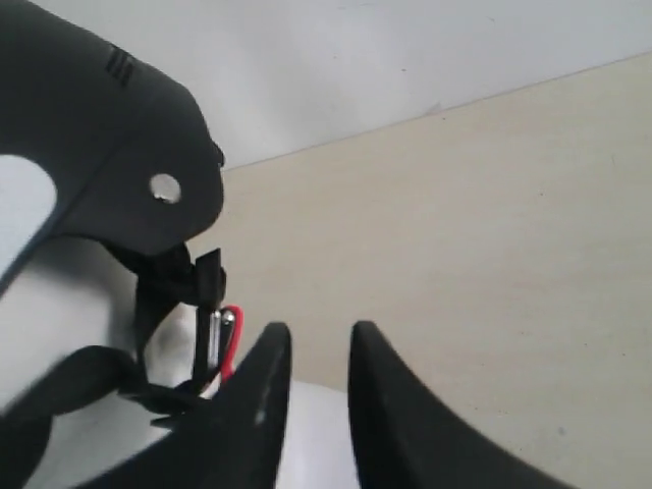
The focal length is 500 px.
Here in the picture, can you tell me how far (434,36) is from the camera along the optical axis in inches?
21.43

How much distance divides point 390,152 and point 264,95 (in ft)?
0.584

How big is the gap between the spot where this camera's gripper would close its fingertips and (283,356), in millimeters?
23

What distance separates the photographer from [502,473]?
63 mm

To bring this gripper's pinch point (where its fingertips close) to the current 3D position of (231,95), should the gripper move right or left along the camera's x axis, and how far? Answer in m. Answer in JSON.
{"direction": "left", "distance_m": 0.120}

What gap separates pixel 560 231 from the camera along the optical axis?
1.464ft

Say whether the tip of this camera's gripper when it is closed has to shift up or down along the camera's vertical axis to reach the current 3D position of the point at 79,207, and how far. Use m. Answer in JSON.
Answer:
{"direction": "up", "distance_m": 0.036}

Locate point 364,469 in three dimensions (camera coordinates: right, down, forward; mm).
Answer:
(7, 46, 95)

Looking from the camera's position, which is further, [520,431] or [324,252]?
[324,252]

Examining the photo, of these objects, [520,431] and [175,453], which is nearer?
[175,453]

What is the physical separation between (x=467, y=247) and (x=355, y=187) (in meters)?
0.185

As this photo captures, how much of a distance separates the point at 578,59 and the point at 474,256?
0.825 feet

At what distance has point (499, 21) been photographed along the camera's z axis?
1.704 feet

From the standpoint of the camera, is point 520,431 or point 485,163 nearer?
point 520,431

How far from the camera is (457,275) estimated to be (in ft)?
1.534

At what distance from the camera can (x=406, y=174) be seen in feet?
1.948

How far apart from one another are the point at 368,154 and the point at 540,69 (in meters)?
0.221

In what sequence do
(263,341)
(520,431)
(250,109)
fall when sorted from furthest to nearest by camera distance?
(250,109) > (520,431) > (263,341)

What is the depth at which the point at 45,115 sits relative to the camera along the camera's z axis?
0.125 m

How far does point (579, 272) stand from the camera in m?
0.413

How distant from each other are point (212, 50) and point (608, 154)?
1.452 ft

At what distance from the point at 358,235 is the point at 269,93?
22.4cm

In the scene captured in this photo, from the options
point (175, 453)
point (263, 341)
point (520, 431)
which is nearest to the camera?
point (175, 453)

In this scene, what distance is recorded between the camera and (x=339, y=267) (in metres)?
0.548

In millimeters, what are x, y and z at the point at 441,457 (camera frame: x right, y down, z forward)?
(15, 31, 67)

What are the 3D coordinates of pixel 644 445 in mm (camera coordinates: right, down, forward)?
(201, 140, 317)

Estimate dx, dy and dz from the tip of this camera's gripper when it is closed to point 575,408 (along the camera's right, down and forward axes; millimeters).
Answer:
(174, 96, 230)
